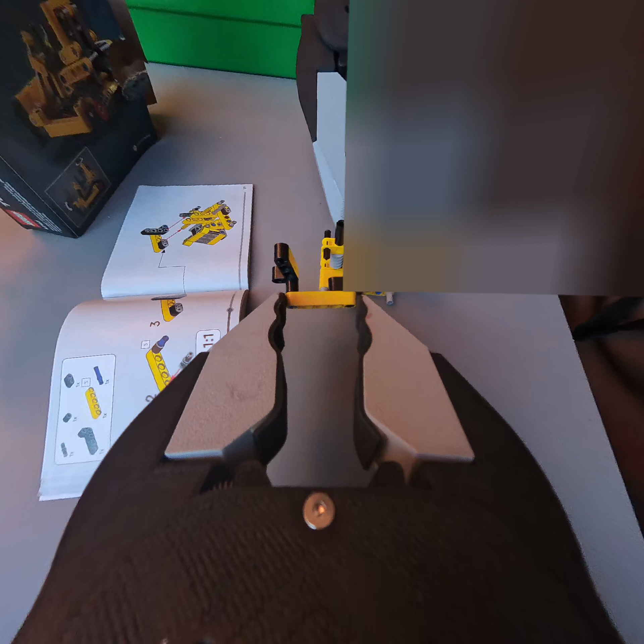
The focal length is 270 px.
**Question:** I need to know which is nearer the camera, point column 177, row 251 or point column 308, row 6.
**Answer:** point column 177, row 251

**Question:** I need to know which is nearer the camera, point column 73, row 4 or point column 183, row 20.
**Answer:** point column 73, row 4

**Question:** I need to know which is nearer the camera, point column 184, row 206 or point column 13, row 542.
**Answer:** point column 13, row 542

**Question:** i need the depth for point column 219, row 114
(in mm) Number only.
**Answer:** 307

